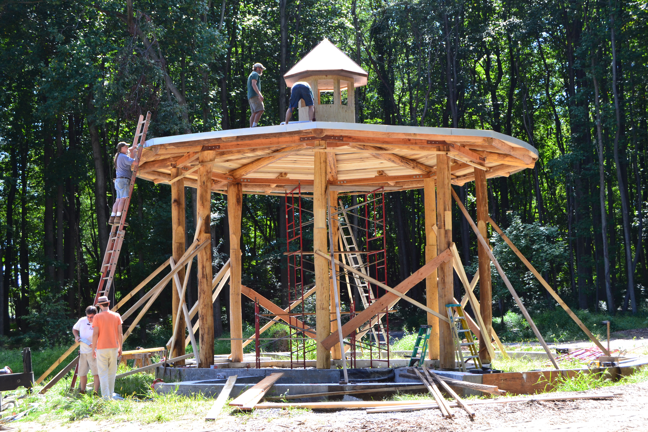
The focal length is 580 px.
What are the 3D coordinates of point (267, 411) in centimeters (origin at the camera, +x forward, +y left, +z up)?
(851, 83, -287)

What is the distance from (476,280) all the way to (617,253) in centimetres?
3286

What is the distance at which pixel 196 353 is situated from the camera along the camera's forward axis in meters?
11.6

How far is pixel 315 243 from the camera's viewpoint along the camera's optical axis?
11359mm

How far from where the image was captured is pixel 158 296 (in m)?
36.3

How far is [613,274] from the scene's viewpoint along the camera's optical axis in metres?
33.0

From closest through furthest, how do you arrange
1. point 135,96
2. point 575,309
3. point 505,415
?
point 505,415, point 135,96, point 575,309

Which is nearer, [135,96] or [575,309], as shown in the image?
[135,96]

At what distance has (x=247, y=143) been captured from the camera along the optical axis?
11492mm

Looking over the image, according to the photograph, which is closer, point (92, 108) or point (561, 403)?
point (561, 403)

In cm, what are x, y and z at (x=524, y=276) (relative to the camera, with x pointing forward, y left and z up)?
(3016, -1045, -313)

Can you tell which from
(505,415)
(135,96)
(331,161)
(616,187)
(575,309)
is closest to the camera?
(505,415)

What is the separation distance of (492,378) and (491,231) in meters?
27.5

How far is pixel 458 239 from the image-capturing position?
42.1 meters

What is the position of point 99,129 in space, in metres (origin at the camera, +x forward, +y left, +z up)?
(30.89, 11.96, 4.64)

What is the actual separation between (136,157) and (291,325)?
17.4 ft

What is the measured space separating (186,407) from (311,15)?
2887 centimetres

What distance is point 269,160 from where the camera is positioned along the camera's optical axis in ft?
40.9

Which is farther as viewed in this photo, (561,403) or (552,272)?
(552,272)

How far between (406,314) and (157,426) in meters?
28.3

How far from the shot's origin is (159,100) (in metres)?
24.7

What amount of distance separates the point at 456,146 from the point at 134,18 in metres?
18.0

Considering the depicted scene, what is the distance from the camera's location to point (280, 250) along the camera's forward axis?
3209 cm
